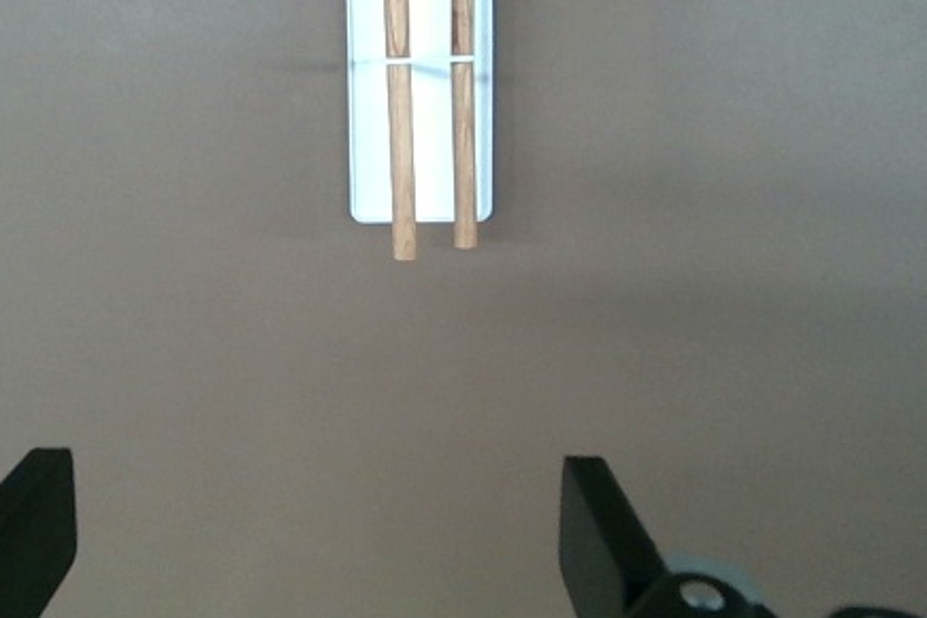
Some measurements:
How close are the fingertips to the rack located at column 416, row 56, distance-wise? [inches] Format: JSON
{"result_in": 16.0}
